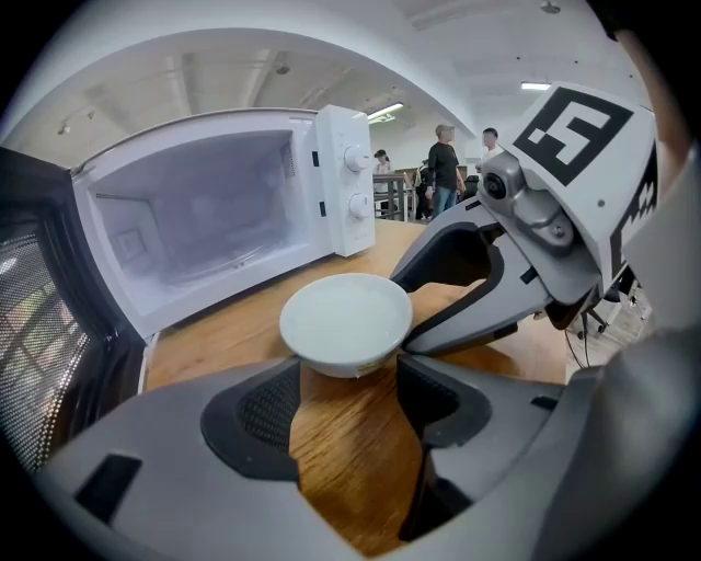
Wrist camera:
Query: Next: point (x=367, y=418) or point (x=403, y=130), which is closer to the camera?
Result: Point (x=367, y=418)
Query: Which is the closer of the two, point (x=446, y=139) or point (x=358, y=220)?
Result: Point (x=358, y=220)
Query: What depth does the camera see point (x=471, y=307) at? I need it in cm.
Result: ~7.8 centimetres
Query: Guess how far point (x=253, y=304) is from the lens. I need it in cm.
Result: ~21.5 centimetres
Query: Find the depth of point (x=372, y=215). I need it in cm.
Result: ~28.7 centimetres
